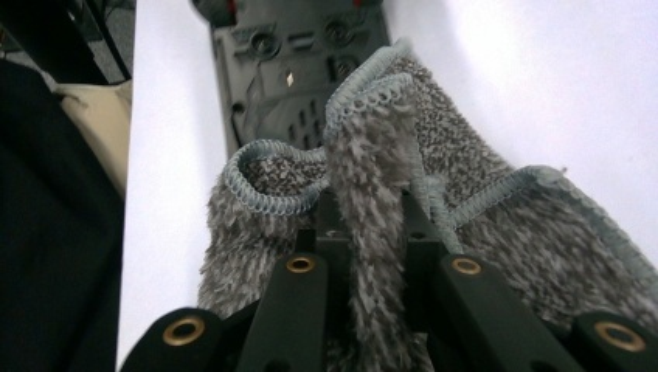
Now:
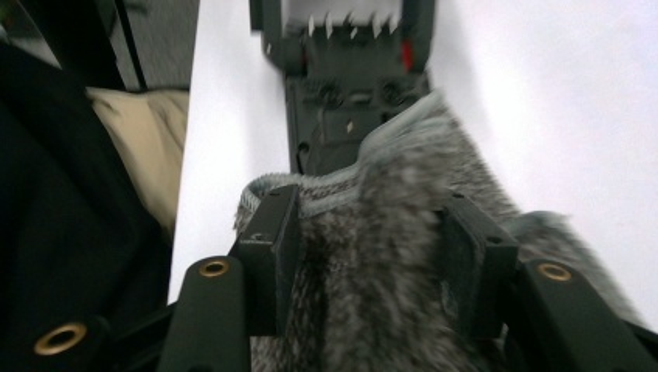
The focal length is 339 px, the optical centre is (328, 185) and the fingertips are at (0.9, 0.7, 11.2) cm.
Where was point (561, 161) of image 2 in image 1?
[556, 95]
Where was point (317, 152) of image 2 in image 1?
[253, 112]
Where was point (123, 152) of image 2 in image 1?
[93, 143]
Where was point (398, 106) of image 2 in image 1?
[345, 46]
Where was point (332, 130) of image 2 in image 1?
[270, 85]
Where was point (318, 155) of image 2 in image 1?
[255, 115]
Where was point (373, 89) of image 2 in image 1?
[314, 30]
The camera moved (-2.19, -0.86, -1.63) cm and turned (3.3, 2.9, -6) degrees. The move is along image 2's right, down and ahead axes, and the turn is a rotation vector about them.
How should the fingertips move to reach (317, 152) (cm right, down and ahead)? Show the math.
In image 1: (253, 112)
Lens distortion: small
Corrected for the turn = (253, 112) rotated by (-3.3, -2.9, 6) degrees = (243, 123)
Shift in x = 243 - 317 = -74 px
Pixels from centre = 243 - 328 = -85 px
Depth = (focal length * move right - pixels from centre * move ahead) / shift = (339 * (-2.19) - (-85) * (-1.63)) / (-74) = (-742.41 - 138.55) / (-74) = -880.96 / (-74) = 11.9 cm
Right of the camera = (x - centre x) * depth / focal length = (317 - 328) * 11.9 / 339 = -0.4 cm
Down from the camera = (y - centre y) * depth / focal length = (152 - 185) * 11.9 / 339 = -1.2 cm
From the fingertips = (right, down, depth) - fingertips = (-0.4, -1.2, 11.9) - (0.9, 0.7, 11.2) = (-1.3, -1.9, 0.7) cm
Would closing now pinch that exact spot? maybe
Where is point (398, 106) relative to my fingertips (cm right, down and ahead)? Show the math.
In image 1: (345, 46)
Lens distortion: small
Corrected for the turn = (345, 46) rotated by (-3.3, -2.9, 6) degrees = (341, 70)
Shift in x = 341 - 398 = -57 px
Pixels from centre = 341 - 328 = 13 px
Depth = (focal length * move right - pixels from centre * move ahead) / shift = (339 * (-2.19) - 13 * (-1.63)) / (-57) = (-742.41 - (-21.19)) / (-57) = -721.22 / (-57) = 12.7 cm
Right of the camera = (x - centre x) * depth / focal length = (398 - 328) * 12.7 / 339 = 2.6 cm
Down from the camera = (y - centre y) * depth / focal length = (106 - 185) * 12.7 / 339 = -3.0 cm
From the fingertips = (right, down, depth) - fingertips = (2.6, -3.0, 12.7) - (0.9, 0.7, 11.2) = (1.7, -3.7, 1.5) cm
Would closing now pinch that exact spot? no
